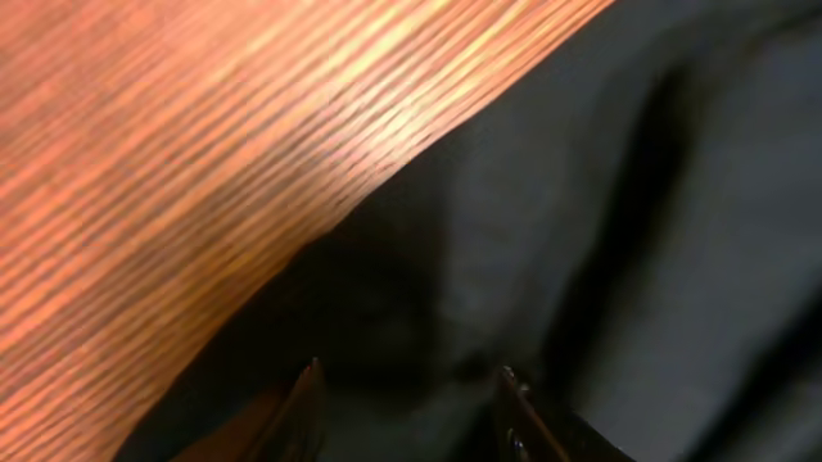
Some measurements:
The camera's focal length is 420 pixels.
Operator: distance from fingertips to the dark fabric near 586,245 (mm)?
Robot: I estimate 70 mm.
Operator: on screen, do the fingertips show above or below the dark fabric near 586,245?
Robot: In the photo, the fingertips are below the dark fabric near 586,245.
